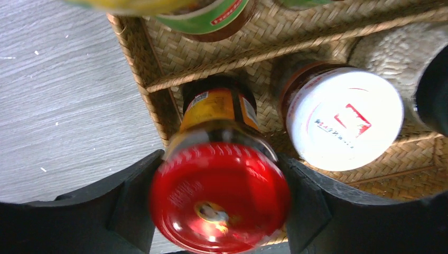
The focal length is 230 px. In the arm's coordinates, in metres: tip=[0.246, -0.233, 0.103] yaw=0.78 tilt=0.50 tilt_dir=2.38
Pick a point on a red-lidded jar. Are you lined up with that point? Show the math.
Red-lidded jar: pixel (220, 198)
Spot straight below the gripper: (220, 155)
Error right in the picture ≈ 0.001 m
Error up in the picture ≈ 0.013 m (as if seen from straight overhead; perspective puts the point's pixel below the landing spot)
Picture right, in the arm's axes = (cos(yaw), sin(yaw)) = (cos(0.78), sin(0.78)) = (0.711, 0.703)
Picture up, in the arm's axes = (-sin(yaw), cos(yaw)) = (-0.703, 0.711)
Move = error right × picture right + error up × picture up = 0.001 × (0.711, 0.703) + 0.013 × (-0.703, 0.711) = (-0.008, 0.010) m
Goal = tip + move = (0.246, -0.233) + (-0.008, 0.010) = (0.238, -0.223) m
Distance to move = √((-0.008)² + 0.010²) = 0.013 m
Lined up (within 0.02 m)? 0.013 < 0.02, so yes
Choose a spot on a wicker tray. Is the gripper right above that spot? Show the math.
Wicker tray: pixel (171, 60)
Spot straight below the gripper: (220, 155)
Error right in the picture ≈ -0.047 m
Error up in the picture ≈ 0.053 m
Picture right, in the arm's axes = (cos(yaw), sin(yaw)) = (cos(0.78), sin(0.78)) = (0.711, 0.703)
Picture up, in the arm's axes = (-sin(yaw), cos(yaw)) = (-0.703, 0.711)
Move = error right × picture right + error up × picture up = -0.047 × (0.711, 0.703) + 0.053 × (-0.703, 0.711) = (-0.071, 0.005) m
Goal = tip + move = (0.246, -0.233) + (-0.071, 0.005) = (0.175, -0.228) m
Distance to move = √((-0.071)² + 0.005²) = 0.071 m
Lined up (within 0.02 m)? 0.071 ≥ 0.02, so no
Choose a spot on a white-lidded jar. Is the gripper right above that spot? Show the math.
White-lidded jar: pixel (341, 104)
Spot straight below the gripper: (220, 155)
Error right in the picture ≈ 0.066 m
Error up in the picture ≈ 0.038 m
Picture right, in the arm's axes = (cos(yaw), sin(yaw)) = (cos(0.78), sin(0.78)) = (0.711, 0.703)
Picture up, in the arm's axes = (-sin(yaw), cos(yaw)) = (-0.703, 0.711)
Move = error right × picture right + error up × picture up = 0.066 × (0.711, 0.703) + 0.038 × (-0.703, 0.711) = (0.020, 0.073) m
Goal = tip + move = (0.246, -0.233) + (0.020, 0.073) = (0.266, -0.160) m
Distance to move = √(0.020² + 0.073²) = 0.076 m
Lined up (within 0.02 m)? 0.076 ≥ 0.02, so no
